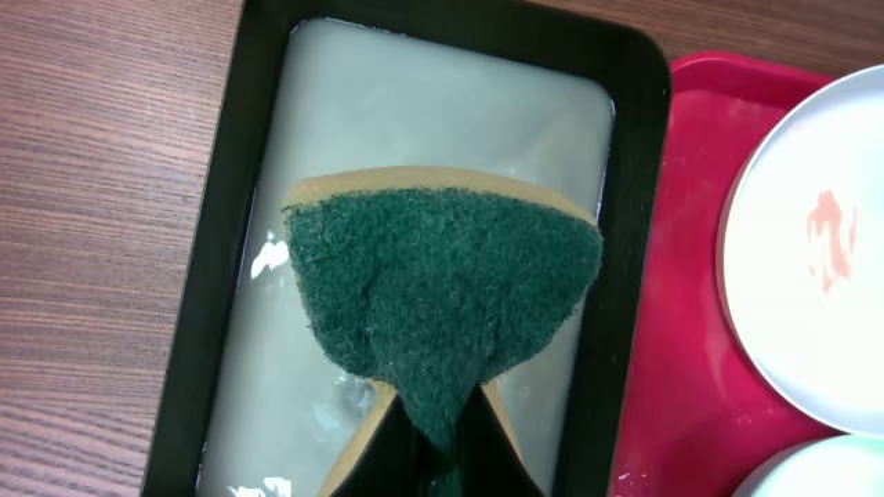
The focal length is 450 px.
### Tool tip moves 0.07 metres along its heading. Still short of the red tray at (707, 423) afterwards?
Yes.

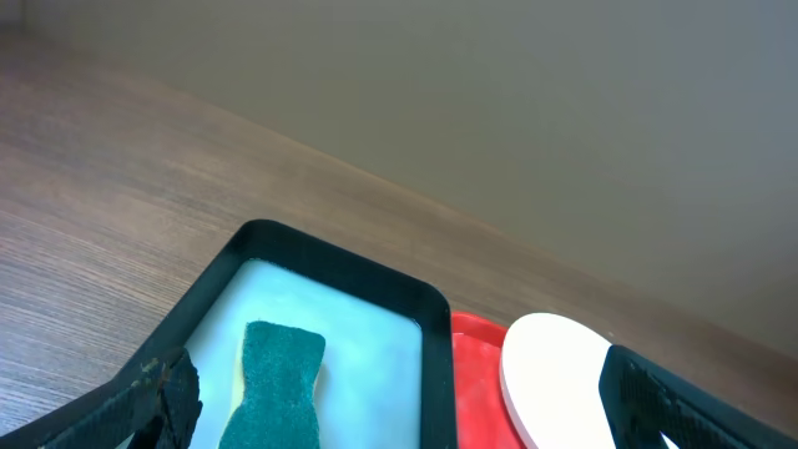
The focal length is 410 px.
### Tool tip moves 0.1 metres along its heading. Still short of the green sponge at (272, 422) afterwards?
No.

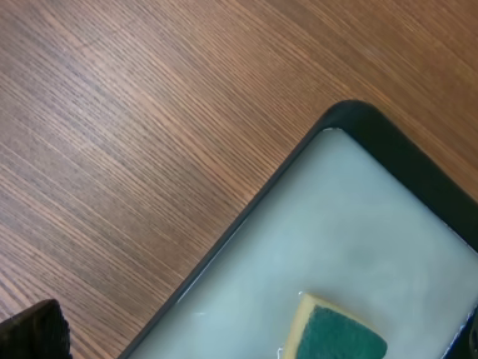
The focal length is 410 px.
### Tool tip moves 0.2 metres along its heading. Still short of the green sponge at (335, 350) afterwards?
No.

